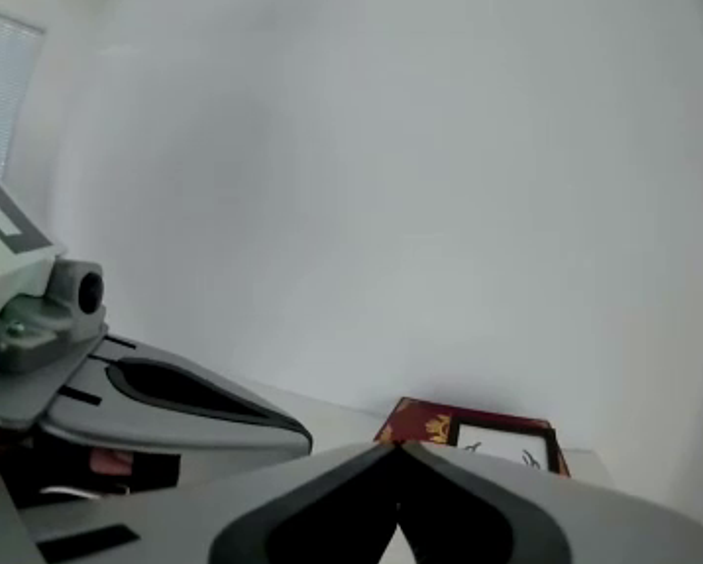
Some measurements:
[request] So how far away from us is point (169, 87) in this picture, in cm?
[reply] around 79.8 centimeters
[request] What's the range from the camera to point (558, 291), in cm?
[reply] around 40.4 centimeters
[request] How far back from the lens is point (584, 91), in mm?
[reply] around 368 millimeters
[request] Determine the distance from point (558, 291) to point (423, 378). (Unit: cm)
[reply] around 27.7 centimeters
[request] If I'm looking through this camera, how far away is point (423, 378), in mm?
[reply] around 499 millimeters
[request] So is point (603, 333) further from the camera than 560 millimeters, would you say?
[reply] no
